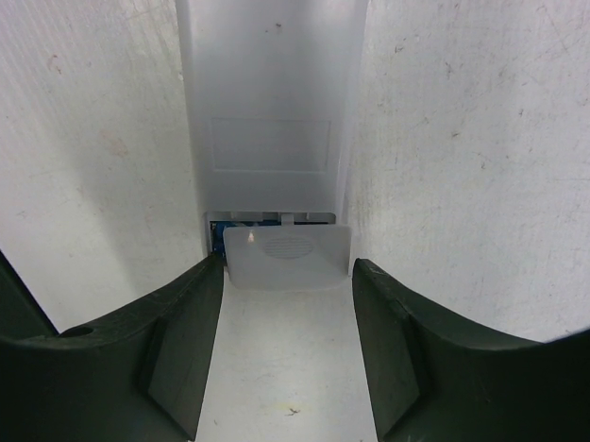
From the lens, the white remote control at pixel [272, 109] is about 11.6 cm away.
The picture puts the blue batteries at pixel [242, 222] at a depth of 13.9 cm.
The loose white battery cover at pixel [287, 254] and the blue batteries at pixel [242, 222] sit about 2.1 cm from each other.
